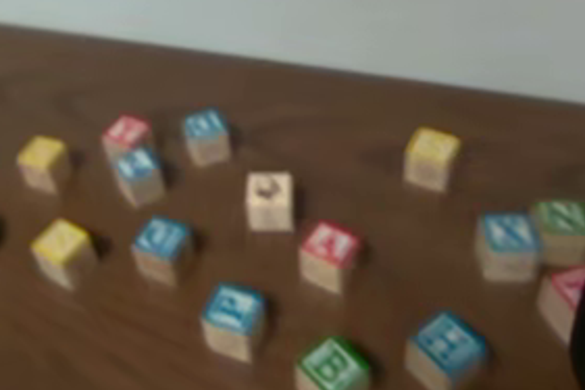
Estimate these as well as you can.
| closer one (the green block at (x=332, y=363), the yellow block at (x=63, y=238)) | the green block |
